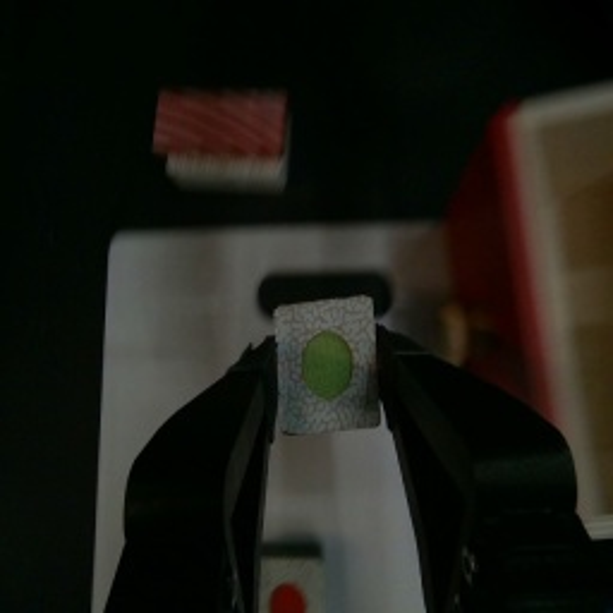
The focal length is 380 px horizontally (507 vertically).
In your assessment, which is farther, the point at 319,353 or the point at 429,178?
the point at 429,178

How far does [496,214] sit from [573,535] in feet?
0.309

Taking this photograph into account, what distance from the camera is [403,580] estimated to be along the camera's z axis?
0.193 metres

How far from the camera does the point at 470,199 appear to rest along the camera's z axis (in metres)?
0.169

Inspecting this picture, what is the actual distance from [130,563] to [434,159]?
0.699 ft

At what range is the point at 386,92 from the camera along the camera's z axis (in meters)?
0.230

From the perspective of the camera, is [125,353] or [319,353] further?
[125,353]

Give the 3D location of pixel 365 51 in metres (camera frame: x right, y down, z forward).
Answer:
(0.035, -0.119, 0.235)

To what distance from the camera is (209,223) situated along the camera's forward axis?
0.740 ft

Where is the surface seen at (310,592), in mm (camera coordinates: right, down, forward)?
(1, 109, 188)

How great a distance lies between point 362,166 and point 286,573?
173 mm

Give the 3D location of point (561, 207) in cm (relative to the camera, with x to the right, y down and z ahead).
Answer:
(13.9, -4.0, 20.5)

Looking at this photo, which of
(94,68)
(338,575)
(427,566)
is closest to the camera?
(427,566)

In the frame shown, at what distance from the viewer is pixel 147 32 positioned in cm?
24.6

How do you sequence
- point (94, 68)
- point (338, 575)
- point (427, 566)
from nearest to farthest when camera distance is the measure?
point (427, 566) < point (338, 575) < point (94, 68)

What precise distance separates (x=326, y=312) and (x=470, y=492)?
0.064 meters

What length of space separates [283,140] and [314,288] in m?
0.064

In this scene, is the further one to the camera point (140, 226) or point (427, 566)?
point (140, 226)

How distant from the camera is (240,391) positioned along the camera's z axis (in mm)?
100

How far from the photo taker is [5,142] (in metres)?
0.241

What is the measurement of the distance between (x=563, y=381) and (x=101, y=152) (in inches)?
10.23

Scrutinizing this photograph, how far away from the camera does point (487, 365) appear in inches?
6.11

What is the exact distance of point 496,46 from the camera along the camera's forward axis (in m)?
0.230
